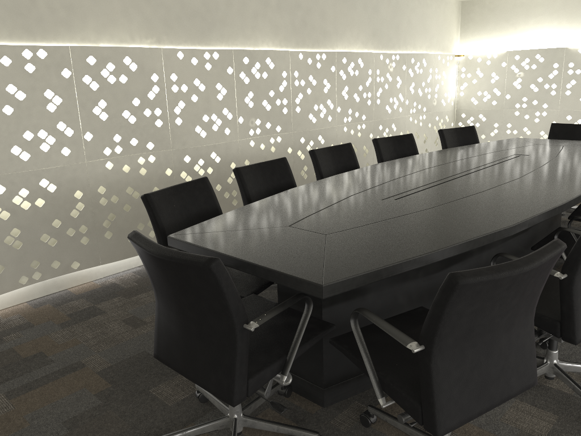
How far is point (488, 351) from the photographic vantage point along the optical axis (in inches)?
50.7

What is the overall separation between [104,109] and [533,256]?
2580 millimetres

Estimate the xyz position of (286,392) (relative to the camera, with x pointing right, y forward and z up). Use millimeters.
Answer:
(-16, 1921, -666)

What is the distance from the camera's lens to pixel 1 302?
9.24 ft

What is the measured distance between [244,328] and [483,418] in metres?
0.99

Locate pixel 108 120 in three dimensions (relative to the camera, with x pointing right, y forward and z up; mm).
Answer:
(-1103, 3042, 588)

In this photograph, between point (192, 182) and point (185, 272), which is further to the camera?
point (192, 182)

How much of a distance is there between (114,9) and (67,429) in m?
2.36

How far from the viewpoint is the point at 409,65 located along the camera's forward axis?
17.6ft

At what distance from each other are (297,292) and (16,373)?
4.31ft

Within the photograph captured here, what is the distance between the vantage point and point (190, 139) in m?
3.47

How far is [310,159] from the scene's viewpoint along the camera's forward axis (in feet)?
14.5

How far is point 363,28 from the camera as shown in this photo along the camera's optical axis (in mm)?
4796

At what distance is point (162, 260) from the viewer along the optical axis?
4.50 feet

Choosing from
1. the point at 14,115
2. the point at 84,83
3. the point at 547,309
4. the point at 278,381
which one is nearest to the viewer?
the point at 278,381

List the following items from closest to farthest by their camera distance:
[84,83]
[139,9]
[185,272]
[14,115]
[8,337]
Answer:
[185,272] → [8,337] → [14,115] → [84,83] → [139,9]

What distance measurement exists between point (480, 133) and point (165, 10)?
167 inches

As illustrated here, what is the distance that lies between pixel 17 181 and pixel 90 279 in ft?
2.54

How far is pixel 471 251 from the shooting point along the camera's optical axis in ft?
7.28

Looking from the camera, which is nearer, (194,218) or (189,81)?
(194,218)

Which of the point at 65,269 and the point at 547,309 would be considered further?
the point at 65,269

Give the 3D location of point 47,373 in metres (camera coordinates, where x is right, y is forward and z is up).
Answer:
(-1.05, 2.17, -0.67)

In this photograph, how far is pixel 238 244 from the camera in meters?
1.69
